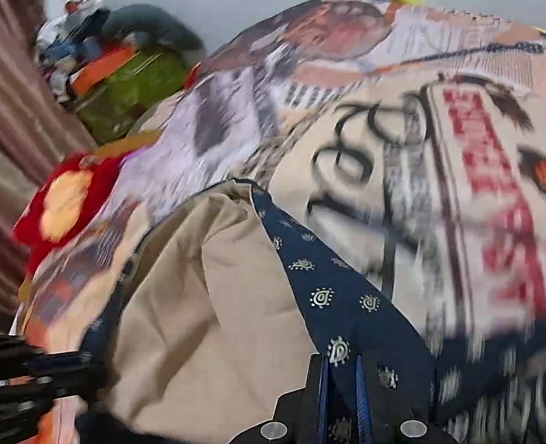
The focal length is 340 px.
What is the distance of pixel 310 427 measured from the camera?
75 mm

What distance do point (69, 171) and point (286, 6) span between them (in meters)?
1.099

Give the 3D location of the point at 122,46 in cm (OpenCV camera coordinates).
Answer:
(-73.9, -82.8, 133.4)

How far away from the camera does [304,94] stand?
1.534 ft

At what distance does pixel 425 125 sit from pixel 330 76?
10.09 inches

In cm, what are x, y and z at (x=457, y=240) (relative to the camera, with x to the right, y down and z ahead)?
(11.2, 0.9, 18.5)

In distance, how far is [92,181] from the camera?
0.608 m

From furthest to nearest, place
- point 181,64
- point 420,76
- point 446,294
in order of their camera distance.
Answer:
point 181,64, point 420,76, point 446,294

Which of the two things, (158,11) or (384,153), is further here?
(158,11)

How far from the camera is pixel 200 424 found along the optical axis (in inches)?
6.65

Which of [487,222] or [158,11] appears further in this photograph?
[158,11]

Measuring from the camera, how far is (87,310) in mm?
370

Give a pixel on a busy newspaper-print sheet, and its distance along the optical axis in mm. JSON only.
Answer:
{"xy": [475, 166], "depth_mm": 206}

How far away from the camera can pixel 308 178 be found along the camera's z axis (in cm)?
26.2

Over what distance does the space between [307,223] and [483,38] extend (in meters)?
0.393

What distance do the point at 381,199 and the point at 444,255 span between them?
0.058m

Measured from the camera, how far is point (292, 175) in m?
0.273

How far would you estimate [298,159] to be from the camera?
0.921 feet
